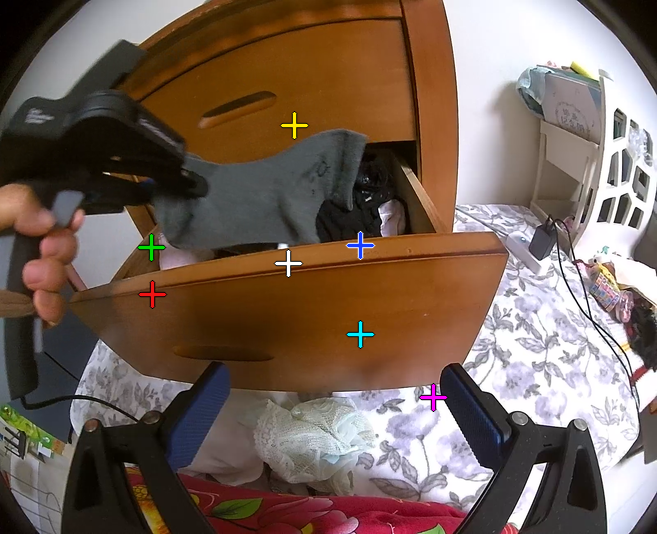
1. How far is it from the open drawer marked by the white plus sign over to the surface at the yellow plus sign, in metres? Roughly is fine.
0.20 meters
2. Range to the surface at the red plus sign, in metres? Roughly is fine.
0.13 meters
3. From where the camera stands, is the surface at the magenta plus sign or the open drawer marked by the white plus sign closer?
the open drawer marked by the white plus sign
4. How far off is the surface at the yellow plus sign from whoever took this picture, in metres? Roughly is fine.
0.23 meters
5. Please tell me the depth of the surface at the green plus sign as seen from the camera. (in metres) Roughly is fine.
0.28 meters
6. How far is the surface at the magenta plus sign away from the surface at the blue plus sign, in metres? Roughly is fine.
0.28 meters
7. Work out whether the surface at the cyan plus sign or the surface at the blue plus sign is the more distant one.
the surface at the cyan plus sign
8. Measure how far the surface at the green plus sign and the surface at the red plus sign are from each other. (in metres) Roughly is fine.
0.22 meters
